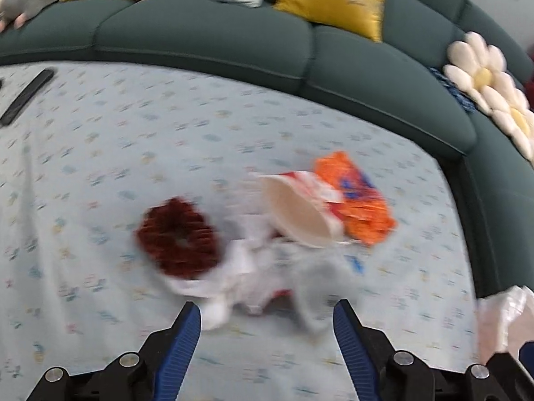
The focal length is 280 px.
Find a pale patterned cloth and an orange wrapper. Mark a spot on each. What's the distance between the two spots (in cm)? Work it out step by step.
Pale patterned cloth: at (28, 274), depth ≈ 20.7 cm
Orange wrapper: at (365, 215), depth ≈ 32.1 cm
Difference across the image ≈ 37.2 cm
Depth difference = 32.1 - 20.7 = 11.4 cm
Distance = sqrt(difference across the image^2 + depth difference^2) = sqrt(37.2^2 + 11.4^2) = 38.9 cm
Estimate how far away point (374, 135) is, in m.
0.45
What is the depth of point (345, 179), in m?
0.36
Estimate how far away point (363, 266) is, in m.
0.31
